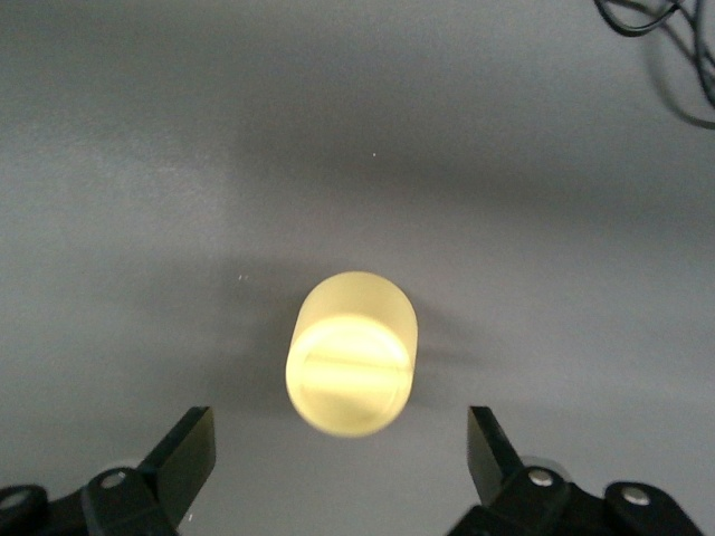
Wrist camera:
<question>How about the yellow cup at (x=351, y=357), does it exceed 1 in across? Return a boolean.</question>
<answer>true</answer>
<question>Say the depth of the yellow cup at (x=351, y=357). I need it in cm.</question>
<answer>The depth is 18.6 cm.</answer>
